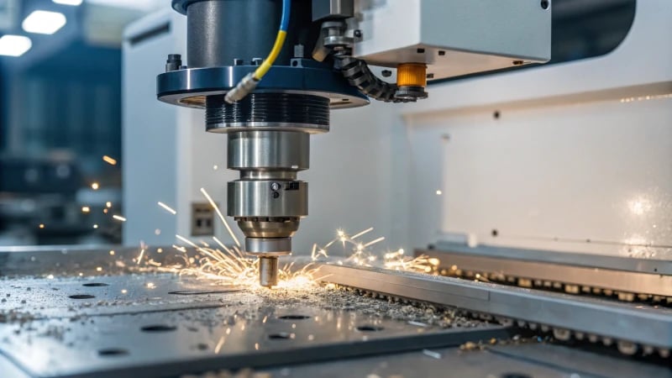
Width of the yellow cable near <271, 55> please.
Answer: 0.3 inches
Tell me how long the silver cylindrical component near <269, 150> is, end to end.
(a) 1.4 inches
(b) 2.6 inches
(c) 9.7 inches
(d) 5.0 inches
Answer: (b)
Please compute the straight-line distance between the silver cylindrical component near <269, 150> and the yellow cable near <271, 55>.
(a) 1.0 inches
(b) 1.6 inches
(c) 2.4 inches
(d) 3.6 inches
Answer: (d)
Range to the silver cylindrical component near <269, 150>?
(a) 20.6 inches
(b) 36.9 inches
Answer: (b)
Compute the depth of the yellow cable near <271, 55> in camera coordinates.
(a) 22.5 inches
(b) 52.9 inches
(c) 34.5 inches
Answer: (c)
